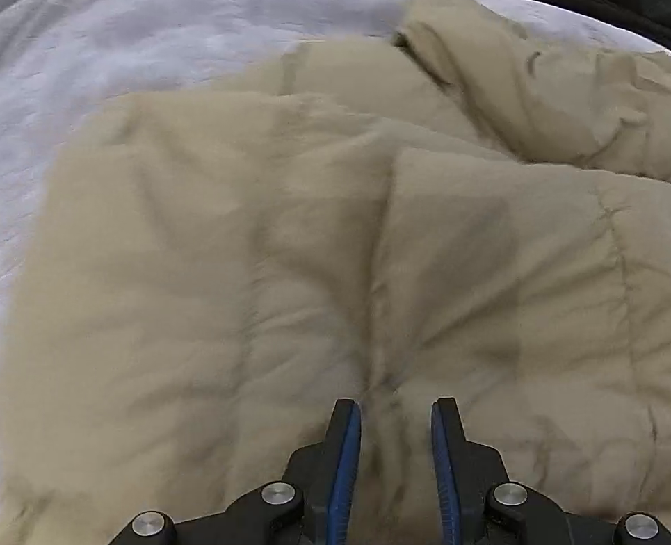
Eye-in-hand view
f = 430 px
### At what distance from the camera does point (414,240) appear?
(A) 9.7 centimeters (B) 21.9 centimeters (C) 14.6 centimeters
C

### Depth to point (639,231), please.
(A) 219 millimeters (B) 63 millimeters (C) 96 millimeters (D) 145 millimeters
D

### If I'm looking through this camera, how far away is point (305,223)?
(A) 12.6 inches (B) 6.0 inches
B

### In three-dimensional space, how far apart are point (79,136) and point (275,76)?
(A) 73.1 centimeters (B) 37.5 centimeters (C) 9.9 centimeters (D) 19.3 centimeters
C

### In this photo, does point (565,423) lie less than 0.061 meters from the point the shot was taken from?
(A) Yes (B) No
B

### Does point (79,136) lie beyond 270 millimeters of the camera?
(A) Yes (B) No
B

